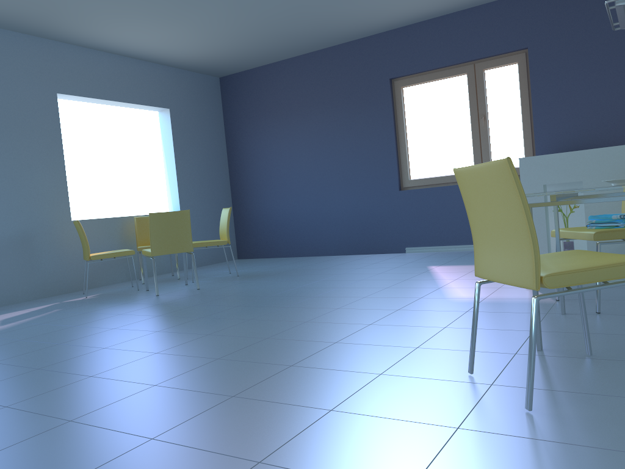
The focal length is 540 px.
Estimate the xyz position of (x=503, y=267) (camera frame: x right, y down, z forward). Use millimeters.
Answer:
(565, 98, 1603)

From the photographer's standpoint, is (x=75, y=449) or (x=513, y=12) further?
(x=513, y=12)

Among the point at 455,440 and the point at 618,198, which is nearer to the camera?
the point at 455,440

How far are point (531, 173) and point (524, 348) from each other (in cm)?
157

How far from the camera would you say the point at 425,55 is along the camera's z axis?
19.2ft

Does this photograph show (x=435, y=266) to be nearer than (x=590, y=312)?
No

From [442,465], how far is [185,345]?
1695 millimetres

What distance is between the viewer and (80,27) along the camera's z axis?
5.07m

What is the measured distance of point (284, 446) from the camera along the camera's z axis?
4.64ft

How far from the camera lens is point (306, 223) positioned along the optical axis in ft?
22.5

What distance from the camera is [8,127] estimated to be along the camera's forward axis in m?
4.93

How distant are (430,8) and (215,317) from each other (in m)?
3.93

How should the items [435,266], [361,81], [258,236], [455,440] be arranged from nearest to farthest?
[455,440], [435,266], [361,81], [258,236]

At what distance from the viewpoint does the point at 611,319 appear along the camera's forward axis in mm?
2396

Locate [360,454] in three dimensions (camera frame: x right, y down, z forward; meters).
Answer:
(0.12, 0.54, 1.33)

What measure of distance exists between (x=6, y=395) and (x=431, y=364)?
1638mm

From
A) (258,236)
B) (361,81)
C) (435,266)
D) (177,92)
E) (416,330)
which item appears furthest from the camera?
(258,236)

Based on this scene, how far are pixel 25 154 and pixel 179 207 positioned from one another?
1.96 meters

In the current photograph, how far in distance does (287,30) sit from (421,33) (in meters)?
1.45

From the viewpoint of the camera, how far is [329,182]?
662cm

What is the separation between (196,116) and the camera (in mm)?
6988

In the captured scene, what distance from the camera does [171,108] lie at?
261 inches

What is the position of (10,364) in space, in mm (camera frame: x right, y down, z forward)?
(-1456, 626, 2612)
